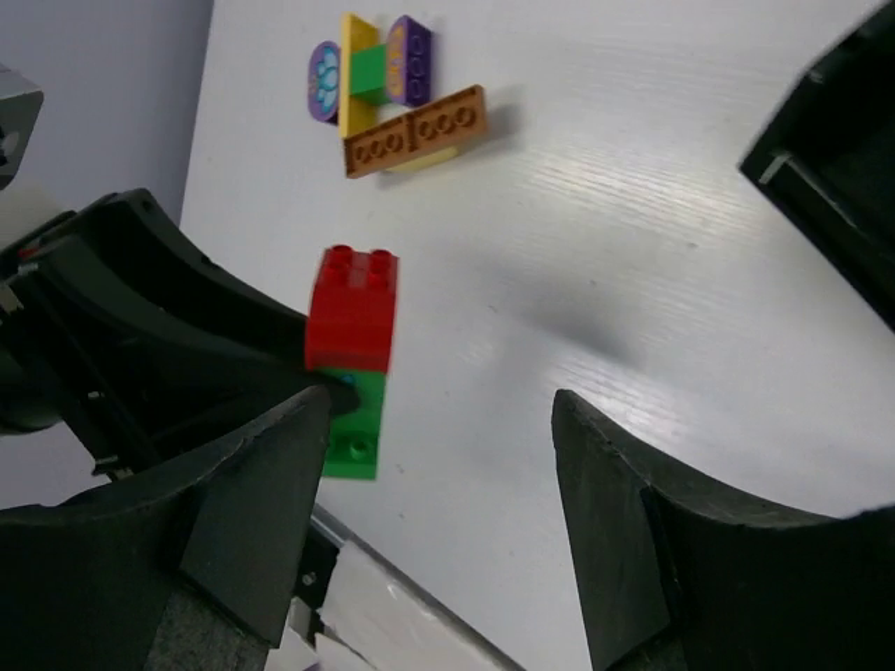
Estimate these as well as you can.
Tell me if the green lego seen at 368,63 is on the left or right side of the fingertips as seen in the image.
(A) right (B) left
(B)
if the purple lego seen at 409,45 stays where it is, does the gripper have to go left to line up with it?
(A) Yes (B) No
(A)
